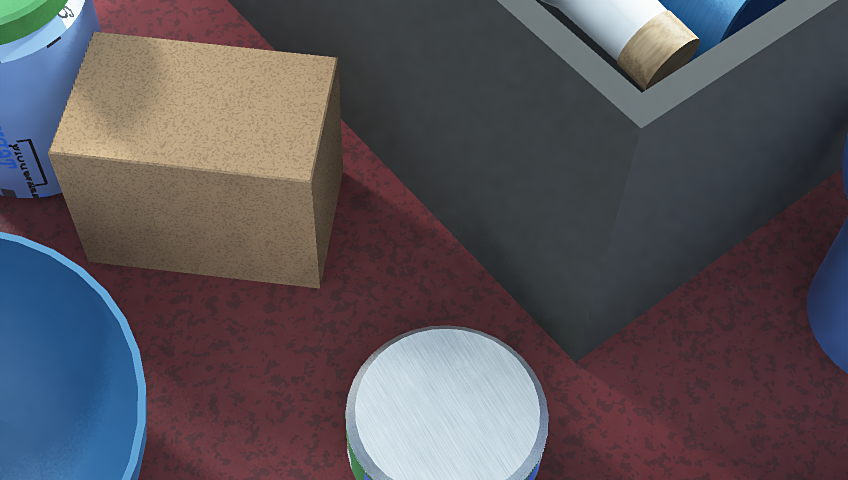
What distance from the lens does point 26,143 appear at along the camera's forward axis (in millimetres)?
555

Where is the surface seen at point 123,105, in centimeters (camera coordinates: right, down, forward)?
(-13.0, -5.8, 52.0)

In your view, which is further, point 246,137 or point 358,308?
point 358,308

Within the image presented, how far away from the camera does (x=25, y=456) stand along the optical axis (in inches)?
20.27

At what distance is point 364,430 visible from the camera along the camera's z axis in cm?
49.2

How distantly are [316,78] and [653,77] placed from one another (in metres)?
0.148

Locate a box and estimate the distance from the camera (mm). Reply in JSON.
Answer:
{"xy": [202, 158], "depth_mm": 505}

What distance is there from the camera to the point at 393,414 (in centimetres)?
49.7

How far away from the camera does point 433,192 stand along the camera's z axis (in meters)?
0.582

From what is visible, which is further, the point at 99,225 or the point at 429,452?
the point at 99,225

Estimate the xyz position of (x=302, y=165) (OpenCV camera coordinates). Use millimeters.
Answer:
(-51, -31, 504)

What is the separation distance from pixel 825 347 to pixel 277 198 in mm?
262

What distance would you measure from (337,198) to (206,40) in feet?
0.431

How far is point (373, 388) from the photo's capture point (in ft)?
1.651

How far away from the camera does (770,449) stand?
531mm

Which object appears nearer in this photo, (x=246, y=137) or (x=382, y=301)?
(x=246, y=137)

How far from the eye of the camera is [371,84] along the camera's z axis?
0.575m

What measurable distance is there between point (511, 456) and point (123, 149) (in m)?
0.207
